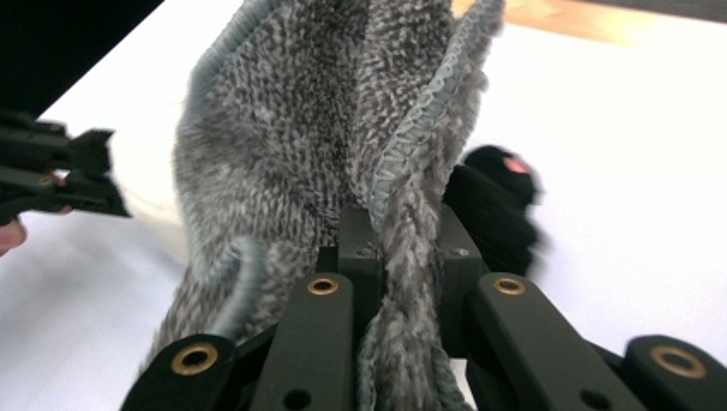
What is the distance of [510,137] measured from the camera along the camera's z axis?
277 mm

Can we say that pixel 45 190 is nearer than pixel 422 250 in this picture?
No

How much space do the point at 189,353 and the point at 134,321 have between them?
0.277 meters

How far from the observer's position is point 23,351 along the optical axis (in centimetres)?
29.3

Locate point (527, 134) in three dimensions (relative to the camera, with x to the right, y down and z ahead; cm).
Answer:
(12.2, -5.2, 27.5)

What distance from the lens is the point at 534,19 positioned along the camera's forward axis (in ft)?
1.158

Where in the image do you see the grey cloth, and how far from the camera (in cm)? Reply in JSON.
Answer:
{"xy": [335, 146], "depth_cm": 11.7}

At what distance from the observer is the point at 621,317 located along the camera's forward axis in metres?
0.208

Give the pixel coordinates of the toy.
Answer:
[496,201]

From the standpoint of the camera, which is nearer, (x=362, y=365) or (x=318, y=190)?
(x=362, y=365)

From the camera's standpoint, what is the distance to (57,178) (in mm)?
231

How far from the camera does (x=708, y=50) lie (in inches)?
11.08

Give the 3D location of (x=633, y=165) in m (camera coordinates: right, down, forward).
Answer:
(0.180, -0.027, 0.246)

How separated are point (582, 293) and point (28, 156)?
1.130ft

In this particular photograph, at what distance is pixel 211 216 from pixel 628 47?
336 millimetres

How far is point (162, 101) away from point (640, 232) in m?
0.440

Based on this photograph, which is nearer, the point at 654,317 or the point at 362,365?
the point at 362,365

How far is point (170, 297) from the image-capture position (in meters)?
0.285

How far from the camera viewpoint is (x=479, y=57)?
9.2cm
